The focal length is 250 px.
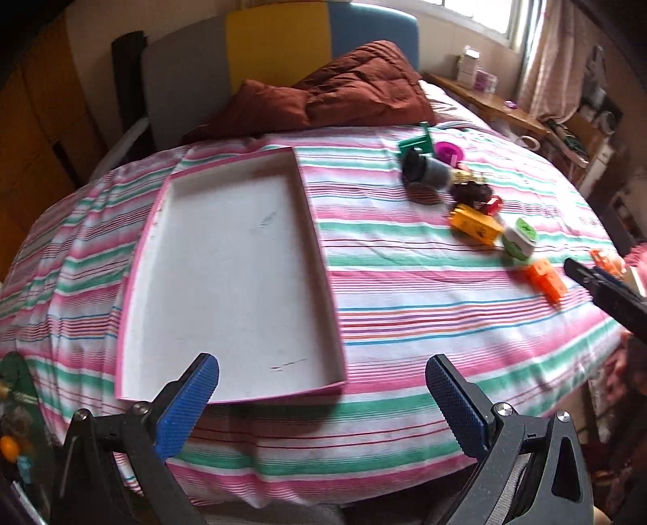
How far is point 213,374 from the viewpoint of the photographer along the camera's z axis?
0.104m

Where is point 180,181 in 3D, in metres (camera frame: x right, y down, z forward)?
(-0.201, -0.144, 0.293)

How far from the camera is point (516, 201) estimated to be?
31.8 cm

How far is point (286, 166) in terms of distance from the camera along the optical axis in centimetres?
31.1

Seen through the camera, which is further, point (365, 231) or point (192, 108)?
point (192, 108)

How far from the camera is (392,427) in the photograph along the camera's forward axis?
0.156 m

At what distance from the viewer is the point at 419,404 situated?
0.537 ft

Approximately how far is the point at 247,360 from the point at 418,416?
0.462 ft

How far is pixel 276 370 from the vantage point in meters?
0.180

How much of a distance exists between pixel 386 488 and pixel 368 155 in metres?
0.419

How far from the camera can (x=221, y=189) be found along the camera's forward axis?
29.8cm

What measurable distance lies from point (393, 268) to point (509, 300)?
0.143 m

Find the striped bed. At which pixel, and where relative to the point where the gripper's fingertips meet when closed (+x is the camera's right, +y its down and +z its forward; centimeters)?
(404, 291), offset (7.8, -2.7, 9.1)

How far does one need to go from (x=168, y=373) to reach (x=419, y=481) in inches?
8.87

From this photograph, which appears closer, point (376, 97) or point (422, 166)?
point (422, 166)

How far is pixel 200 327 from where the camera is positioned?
0.653 ft

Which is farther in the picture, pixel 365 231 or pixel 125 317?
pixel 365 231

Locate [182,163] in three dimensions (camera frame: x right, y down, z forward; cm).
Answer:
(-23.8, -20.5, 34.4)
